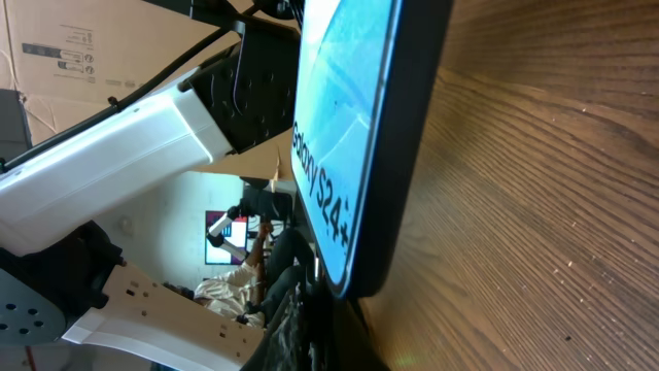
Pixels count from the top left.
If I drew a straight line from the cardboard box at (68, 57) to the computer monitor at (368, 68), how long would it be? 33.5 inches.
